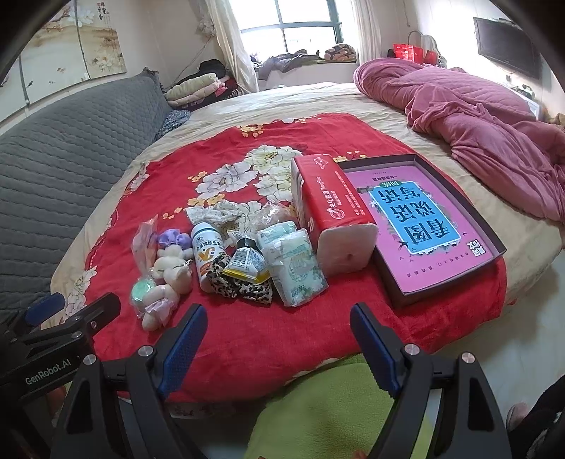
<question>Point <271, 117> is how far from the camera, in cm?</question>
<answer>83.6 centimeters</answer>
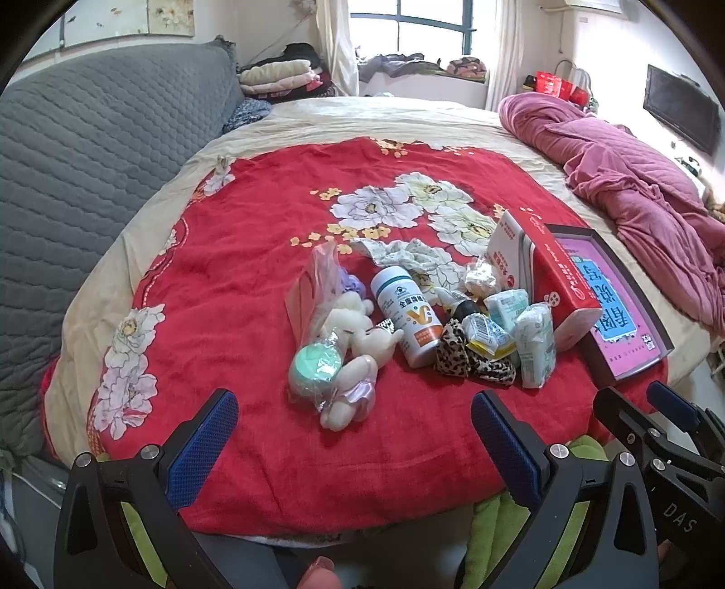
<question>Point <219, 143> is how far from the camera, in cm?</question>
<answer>82.0 centimeters</answer>
